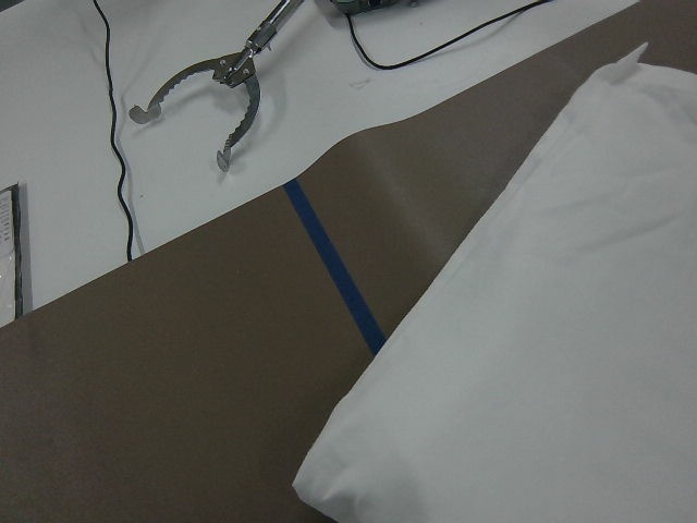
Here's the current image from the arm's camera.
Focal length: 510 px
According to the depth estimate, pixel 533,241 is 281 mm from the camera.
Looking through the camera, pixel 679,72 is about 318 mm away.
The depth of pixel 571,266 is 269 mm.
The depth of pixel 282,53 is 579 mm.
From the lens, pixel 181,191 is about 504 mm away.
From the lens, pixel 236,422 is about 265 mm away.
